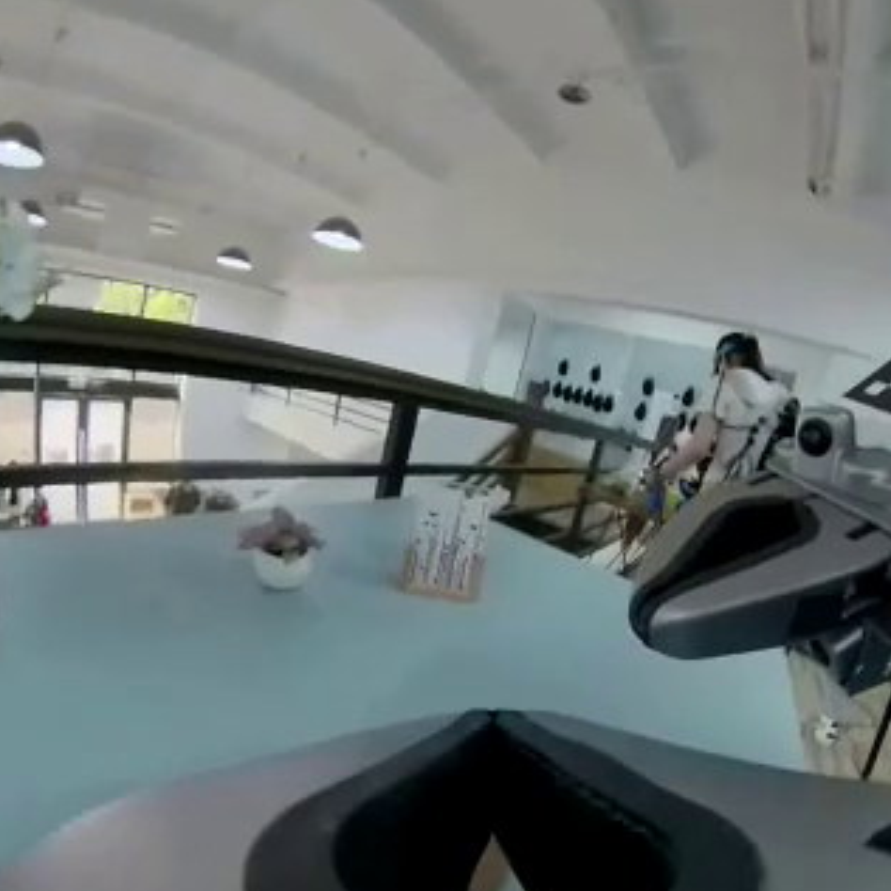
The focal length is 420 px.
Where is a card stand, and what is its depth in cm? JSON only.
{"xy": [446, 545], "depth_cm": 53.8}
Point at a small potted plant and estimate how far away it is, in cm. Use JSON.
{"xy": [280, 551], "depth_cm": 42.1}
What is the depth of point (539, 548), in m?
0.847
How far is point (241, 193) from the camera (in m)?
4.523
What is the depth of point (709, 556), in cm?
16.9
